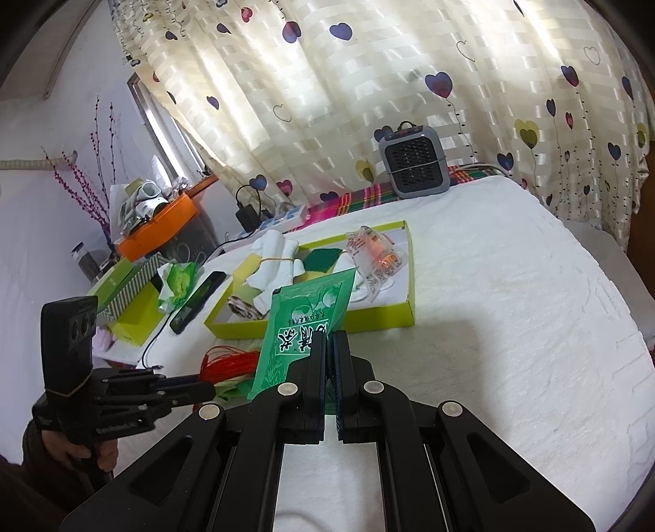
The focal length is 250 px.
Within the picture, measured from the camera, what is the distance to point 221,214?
752 mm

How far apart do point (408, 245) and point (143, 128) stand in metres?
0.907

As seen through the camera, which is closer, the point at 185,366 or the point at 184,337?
the point at 185,366

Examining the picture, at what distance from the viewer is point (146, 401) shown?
0.435ft

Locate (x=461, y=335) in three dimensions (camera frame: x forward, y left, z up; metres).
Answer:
(0.193, -0.119, -0.054)

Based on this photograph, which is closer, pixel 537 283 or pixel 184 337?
pixel 537 283

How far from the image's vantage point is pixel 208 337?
1.187ft

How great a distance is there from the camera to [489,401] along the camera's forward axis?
0.137 meters

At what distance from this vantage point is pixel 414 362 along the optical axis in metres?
0.196

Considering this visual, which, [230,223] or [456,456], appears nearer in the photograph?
[456,456]

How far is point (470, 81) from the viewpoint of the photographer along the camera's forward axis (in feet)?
1.105

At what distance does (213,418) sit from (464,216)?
373 millimetres

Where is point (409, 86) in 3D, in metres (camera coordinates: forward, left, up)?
(0.416, -0.184, 0.413)

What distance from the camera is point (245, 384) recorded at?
0.681ft

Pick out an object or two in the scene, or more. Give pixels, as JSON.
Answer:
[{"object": "clear pouch", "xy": [375, 258]}]

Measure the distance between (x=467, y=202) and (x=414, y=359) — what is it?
0.275m

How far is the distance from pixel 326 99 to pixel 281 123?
124 millimetres

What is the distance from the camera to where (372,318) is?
0.749ft
